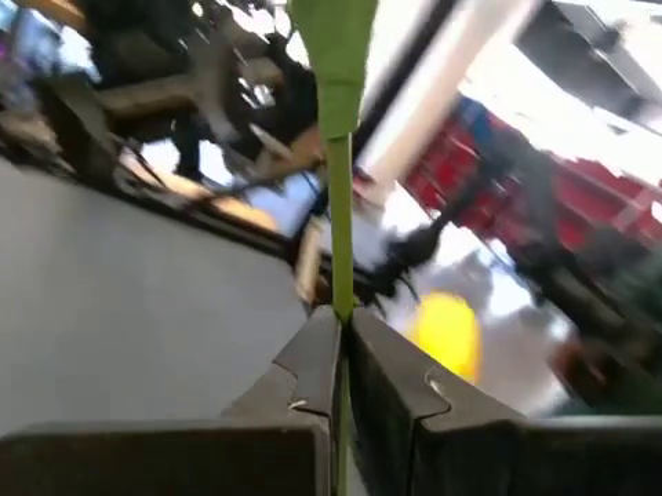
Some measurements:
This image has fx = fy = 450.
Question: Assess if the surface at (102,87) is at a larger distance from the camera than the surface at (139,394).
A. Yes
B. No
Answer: B

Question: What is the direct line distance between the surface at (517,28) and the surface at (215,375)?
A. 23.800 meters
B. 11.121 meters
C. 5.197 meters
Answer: C

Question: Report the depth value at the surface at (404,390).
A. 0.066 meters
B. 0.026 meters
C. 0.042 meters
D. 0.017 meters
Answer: A

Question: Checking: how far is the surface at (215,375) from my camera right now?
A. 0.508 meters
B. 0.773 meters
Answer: A

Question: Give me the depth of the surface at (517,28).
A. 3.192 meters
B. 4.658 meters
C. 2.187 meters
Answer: B

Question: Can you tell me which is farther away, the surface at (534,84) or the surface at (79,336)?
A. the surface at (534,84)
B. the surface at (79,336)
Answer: A

